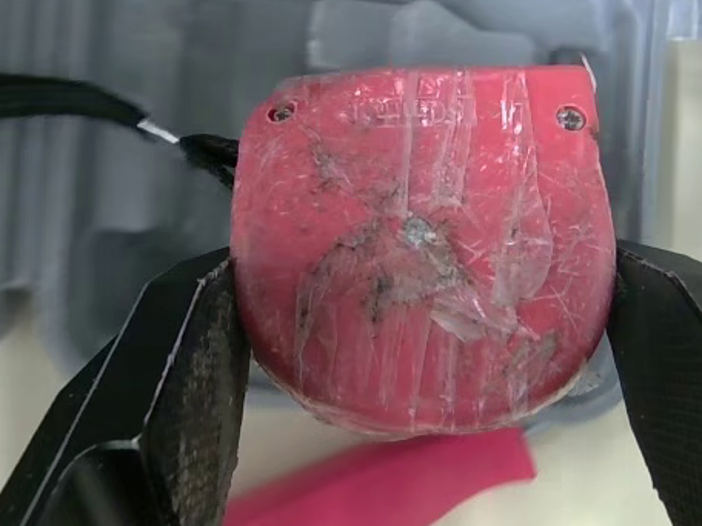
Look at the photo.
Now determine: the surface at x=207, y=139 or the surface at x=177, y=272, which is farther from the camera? the surface at x=207, y=139
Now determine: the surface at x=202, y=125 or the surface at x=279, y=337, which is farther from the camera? the surface at x=202, y=125
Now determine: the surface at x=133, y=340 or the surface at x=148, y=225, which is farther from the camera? the surface at x=148, y=225
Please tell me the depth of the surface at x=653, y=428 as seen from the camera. 8.2 cm
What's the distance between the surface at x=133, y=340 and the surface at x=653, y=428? 6.8 cm
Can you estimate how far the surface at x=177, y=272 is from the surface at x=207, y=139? 4.7 cm
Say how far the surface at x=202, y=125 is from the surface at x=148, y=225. 2.3 cm
